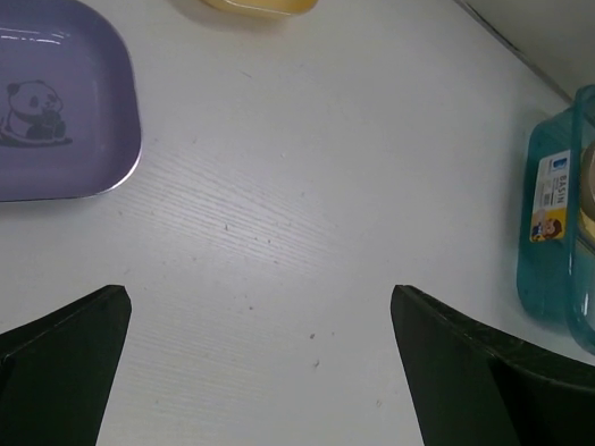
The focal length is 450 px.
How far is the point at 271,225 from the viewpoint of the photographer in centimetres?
40.2

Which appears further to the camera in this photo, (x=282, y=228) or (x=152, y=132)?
(x=282, y=228)

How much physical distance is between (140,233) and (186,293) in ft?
0.195

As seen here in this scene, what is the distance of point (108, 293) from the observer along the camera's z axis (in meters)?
0.131

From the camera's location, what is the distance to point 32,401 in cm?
8.7

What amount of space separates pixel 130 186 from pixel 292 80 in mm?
196

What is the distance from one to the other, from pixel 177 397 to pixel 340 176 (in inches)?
10.16

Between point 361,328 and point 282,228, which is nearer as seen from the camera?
point 282,228

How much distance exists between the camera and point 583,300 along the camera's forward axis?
69.0cm

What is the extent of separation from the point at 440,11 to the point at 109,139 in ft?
1.545

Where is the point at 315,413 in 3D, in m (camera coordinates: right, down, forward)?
(0.016, 0.173, 0.395)

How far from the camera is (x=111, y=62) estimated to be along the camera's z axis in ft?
1.066

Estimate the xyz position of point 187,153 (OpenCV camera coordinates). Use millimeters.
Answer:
(-91, -57, 367)

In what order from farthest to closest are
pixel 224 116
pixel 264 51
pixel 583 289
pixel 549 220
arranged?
1. pixel 583 289
2. pixel 549 220
3. pixel 264 51
4. pixel 224 116

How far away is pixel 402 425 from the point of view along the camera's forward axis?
452 mm

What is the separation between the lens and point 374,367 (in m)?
0.442

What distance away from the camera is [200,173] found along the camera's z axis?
1.216ft

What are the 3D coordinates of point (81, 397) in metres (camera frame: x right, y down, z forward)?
(-0.056, 0.045, 0.109)

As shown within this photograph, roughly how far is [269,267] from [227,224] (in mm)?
54

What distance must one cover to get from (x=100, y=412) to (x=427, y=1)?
0.611 meters

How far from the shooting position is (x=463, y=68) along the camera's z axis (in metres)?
0.606

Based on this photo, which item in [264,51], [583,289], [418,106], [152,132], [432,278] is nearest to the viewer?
[152,132]

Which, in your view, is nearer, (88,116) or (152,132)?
(88,116)
